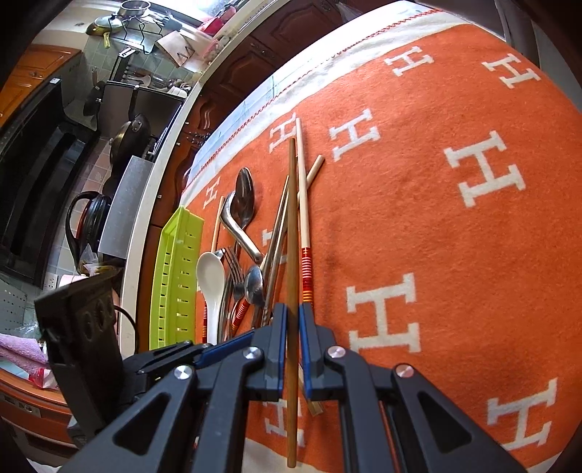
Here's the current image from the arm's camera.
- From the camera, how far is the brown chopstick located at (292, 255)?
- The z-distance from the camera to the brown chopstick located at (292, 255) is 5.5 inches.
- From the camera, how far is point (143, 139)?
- The z-distance from the camera to point (143, 139) is 27.9 inches.
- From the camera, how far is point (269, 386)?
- The z-distance from the camera to point (269, 386) is 2.6 inches.
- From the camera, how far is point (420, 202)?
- The z-distance from the camera to point (420, 202) is 4.6 inches.
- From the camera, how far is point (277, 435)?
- The z-distance from the camera to point (277, 435) is 5.5 inches.
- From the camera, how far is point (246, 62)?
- The z-distance from the camera to point (246, 62) is 29.2 inches.
